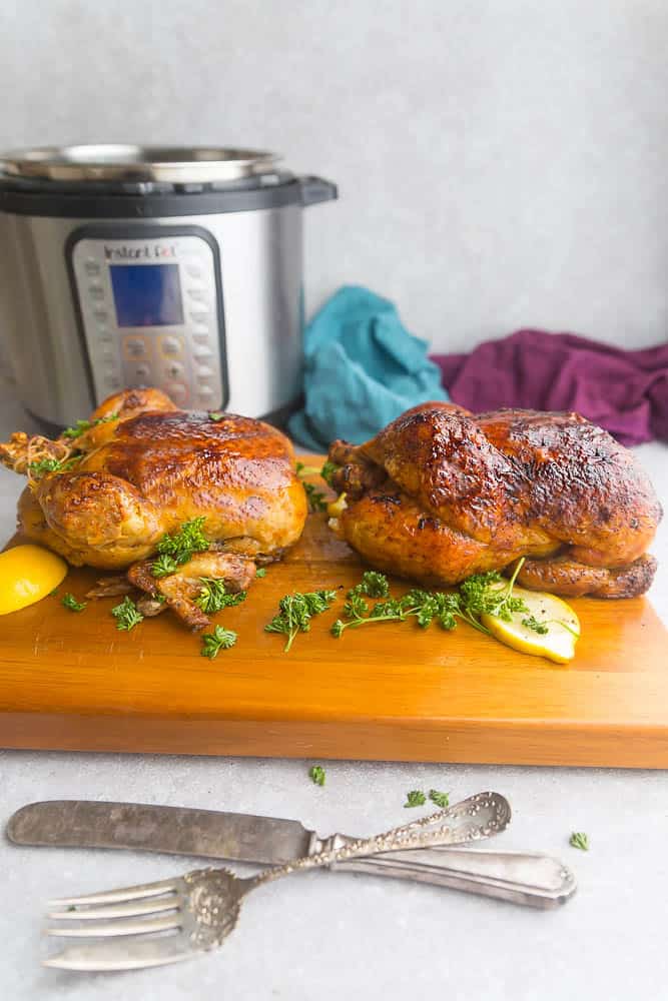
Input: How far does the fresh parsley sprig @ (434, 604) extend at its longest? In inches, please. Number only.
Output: 3.3
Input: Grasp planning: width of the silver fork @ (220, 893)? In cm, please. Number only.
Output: 2.3
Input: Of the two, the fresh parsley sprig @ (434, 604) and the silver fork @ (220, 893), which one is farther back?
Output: fresh parsley sprig
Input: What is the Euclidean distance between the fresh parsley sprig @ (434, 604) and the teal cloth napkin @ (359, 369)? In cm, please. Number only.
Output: 27.6
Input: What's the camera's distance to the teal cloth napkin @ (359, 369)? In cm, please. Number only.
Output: 75.7
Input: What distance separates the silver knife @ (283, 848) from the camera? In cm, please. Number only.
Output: 43.6
